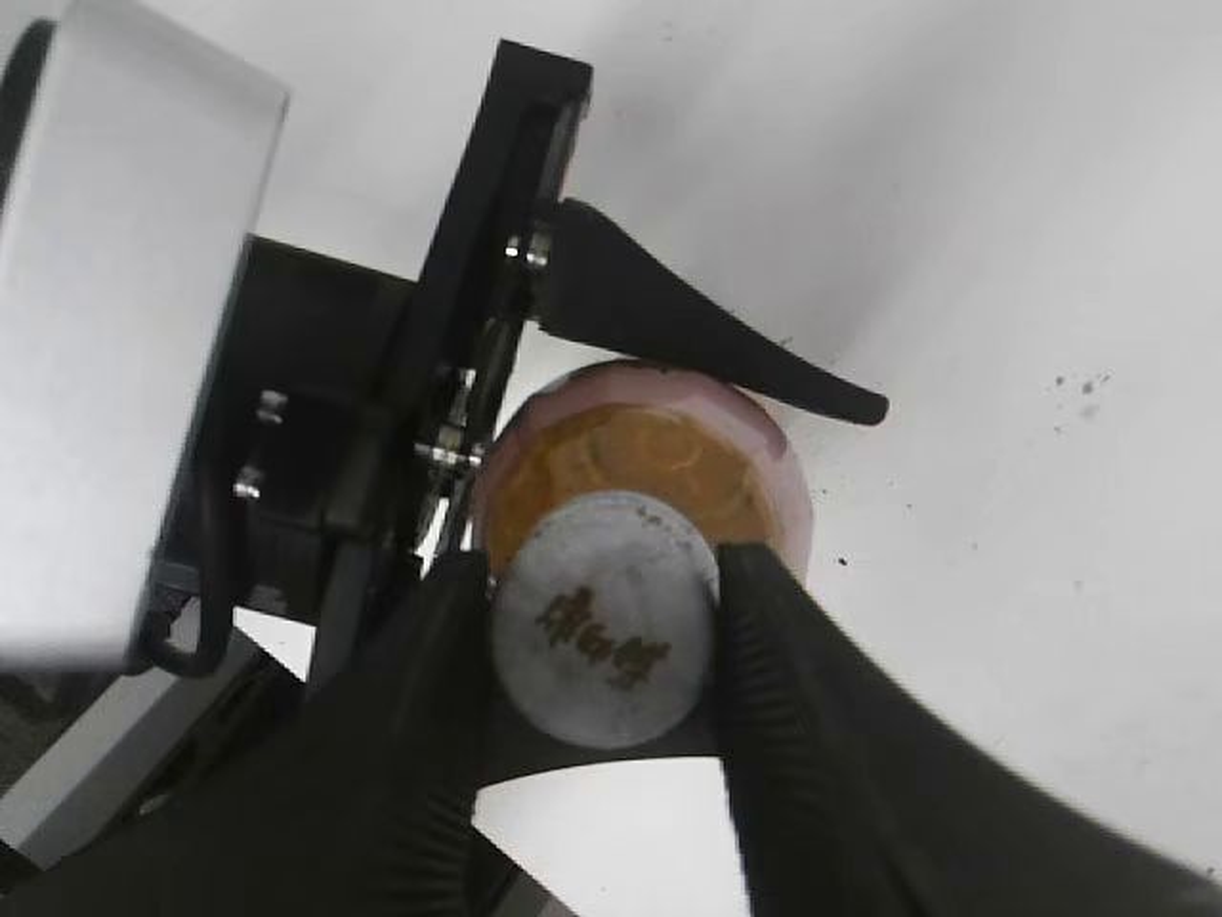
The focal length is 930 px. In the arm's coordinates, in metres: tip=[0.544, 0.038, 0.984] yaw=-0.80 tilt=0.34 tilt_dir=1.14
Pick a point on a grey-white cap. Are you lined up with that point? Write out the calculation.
Grey-white cap: at (606, 616)
Spot straight below the gripper: (606, 620)
Gap right in the picture ≈ 0.001 m
Gap up in the picture ≈ 0.004 m
Picture right, in the arm's axes = (cos(yaw), sin(yaw)) = (cos(-0.80), sin(-0.80)) = (0.697, -0.717)
Picture up, in the arm's axes = (-sin(yaw), cos(yaw)) = (0.717, 0.697)
Move = gap right × picture right + gap up × picture up = 0.001 × (0.697, -0.717) + 0.004 × (0.717, 0.697) = (0.004, 0.002) m
Goal = tip + move = (0.544, 0.038) + (0.004, 0.002) = (0.548, 0.040) m
Distance to move = √(0.004² + 0.002²) = 0.004 m
Lined up (within 0.02 m)? 0.004 < 0.02, so yes
